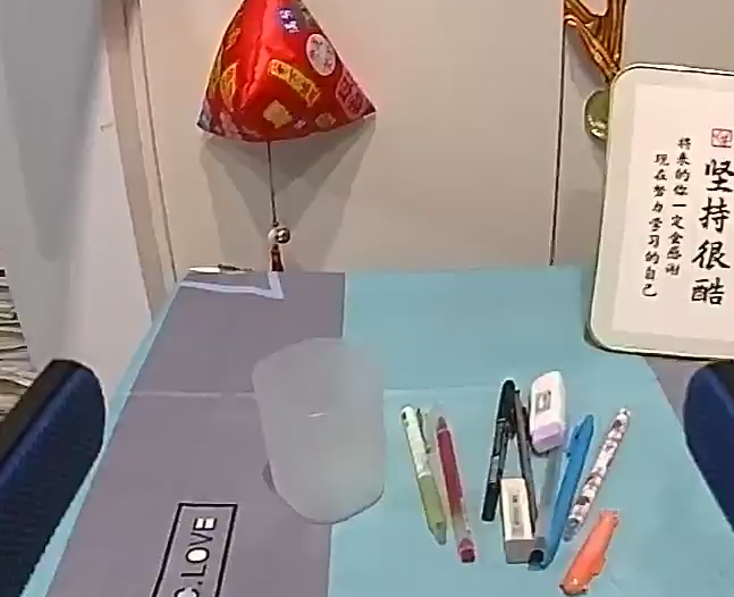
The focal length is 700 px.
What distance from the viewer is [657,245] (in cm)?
54.3

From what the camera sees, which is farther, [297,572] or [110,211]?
[110,211]

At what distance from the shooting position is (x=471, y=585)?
379mm

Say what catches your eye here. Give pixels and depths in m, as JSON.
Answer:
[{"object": "red ornament", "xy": [281, 61], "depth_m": 0.683}, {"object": "framed calligraphy sign", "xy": [705, 217], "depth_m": 0.527}, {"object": "black pen", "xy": [499, 447], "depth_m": 0.471}, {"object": "patterned pen", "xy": [596, 472], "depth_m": 0.440}, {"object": "orange marker", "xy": [588, 552], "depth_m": 0.380}, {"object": "white eraser", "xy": [550, 410], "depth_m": 0.479}]

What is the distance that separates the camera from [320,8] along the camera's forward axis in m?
0.763

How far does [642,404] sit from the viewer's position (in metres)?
0.505

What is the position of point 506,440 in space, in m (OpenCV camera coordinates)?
(0.097, 0.103, 0.483)

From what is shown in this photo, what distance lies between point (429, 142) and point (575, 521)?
549 mm

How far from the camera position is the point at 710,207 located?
1.720 feet

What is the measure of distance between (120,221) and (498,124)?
1.636 feet

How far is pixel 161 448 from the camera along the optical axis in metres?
0.486

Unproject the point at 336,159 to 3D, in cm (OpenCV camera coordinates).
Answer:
(-3.9, -17.4, 86.1)

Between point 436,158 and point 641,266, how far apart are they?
1.198 feet

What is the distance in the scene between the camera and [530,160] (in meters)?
0.842

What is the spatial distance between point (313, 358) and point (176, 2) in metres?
0.554

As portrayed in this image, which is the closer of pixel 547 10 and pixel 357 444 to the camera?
pixel 357 444

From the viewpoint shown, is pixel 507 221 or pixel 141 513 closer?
pixel 141 513

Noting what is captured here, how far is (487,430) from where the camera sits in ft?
1.633
